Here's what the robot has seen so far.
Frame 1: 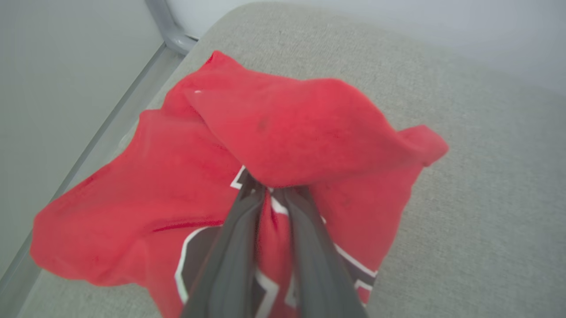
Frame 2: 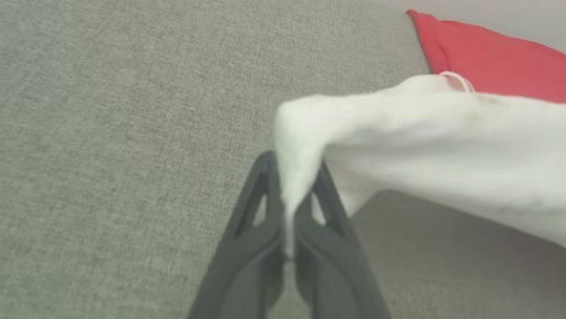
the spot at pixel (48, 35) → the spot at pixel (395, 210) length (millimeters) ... 157
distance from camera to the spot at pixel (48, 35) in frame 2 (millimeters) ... 193
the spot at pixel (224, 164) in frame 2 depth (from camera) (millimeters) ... 170
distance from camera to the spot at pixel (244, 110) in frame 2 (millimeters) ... 191
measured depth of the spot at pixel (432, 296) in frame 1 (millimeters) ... 148
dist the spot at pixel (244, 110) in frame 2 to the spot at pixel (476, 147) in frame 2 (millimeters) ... 109
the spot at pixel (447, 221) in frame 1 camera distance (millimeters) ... 168
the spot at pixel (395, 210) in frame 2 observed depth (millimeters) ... 177
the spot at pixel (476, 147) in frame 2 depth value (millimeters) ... 101
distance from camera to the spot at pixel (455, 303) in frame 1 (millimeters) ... 146
